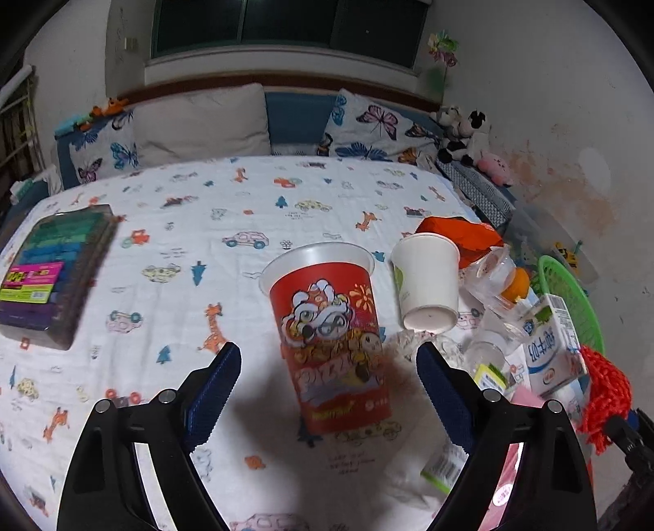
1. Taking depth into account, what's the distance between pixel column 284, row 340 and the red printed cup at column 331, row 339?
Around 3.4 centimetres, point to point.
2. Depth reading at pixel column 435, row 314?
Roughly 20.2 centimetres.
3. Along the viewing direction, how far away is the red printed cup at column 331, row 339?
It's 14.3 centimetres away.
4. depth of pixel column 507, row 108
That's 84.0 centimetres.
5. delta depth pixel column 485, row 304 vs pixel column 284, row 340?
6.9 centimetres more distance.
